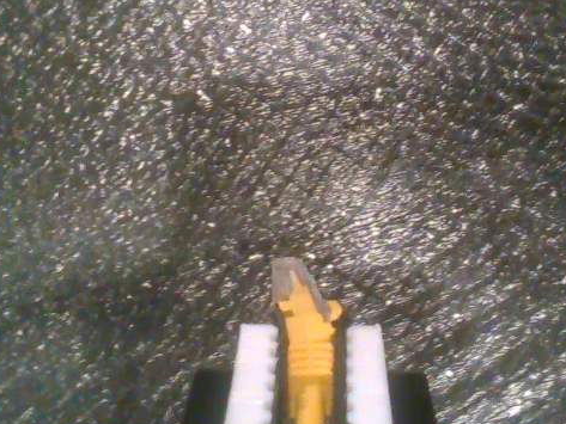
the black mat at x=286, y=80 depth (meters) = 0.25
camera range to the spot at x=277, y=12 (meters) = 0.25
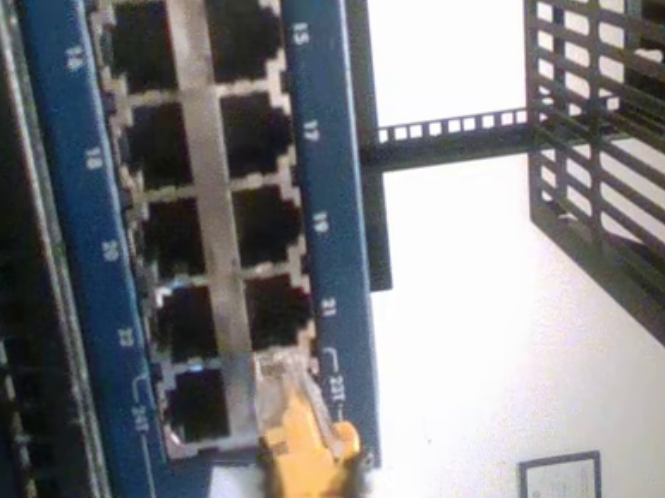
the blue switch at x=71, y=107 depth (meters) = 0.14
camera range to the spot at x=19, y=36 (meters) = 0.14
